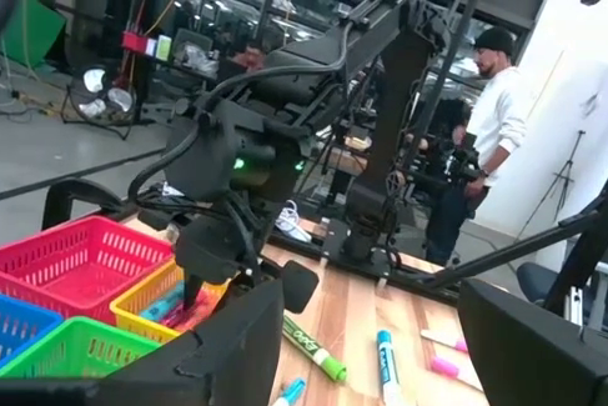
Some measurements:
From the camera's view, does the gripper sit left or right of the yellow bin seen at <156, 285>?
right
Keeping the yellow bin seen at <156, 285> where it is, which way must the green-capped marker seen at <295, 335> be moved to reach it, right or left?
left
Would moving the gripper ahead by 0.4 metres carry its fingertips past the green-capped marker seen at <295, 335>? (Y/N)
Y
